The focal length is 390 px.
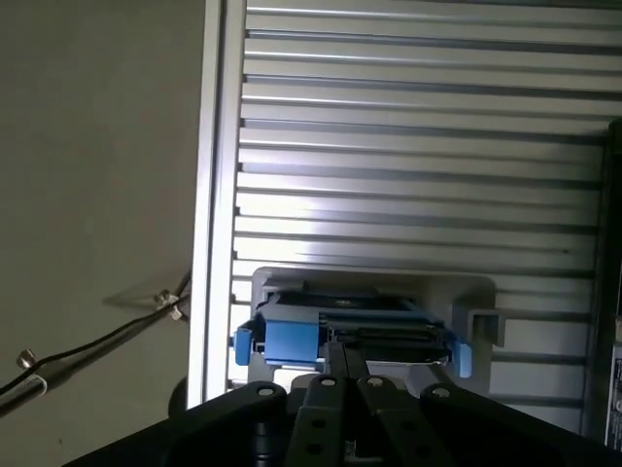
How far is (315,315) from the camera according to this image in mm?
209

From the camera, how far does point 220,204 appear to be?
360 millimetres

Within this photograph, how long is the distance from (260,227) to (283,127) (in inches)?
3.70

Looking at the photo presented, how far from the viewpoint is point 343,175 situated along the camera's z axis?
35.4 centimetres

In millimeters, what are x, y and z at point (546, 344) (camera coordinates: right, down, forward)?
(216, 97, 349)

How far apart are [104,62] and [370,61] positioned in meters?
1.080

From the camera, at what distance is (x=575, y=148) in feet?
1.137

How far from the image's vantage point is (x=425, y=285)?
1.150 feet

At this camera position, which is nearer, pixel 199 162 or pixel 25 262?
pixel 199 162

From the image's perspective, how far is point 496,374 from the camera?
0.350m

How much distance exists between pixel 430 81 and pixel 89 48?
1.167 meters

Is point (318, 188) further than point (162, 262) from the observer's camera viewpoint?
No

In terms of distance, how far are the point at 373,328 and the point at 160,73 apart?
45.77 inches

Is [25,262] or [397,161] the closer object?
[397,161]

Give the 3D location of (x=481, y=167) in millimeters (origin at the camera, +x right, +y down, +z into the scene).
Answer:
(156, -65, 349)

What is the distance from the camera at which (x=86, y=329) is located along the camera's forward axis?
1145 millimetres

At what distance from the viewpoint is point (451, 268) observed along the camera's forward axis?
0.351 m

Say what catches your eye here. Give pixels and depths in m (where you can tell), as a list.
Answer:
- disk (374, 326): 0.209 m
- cable (78, 350)
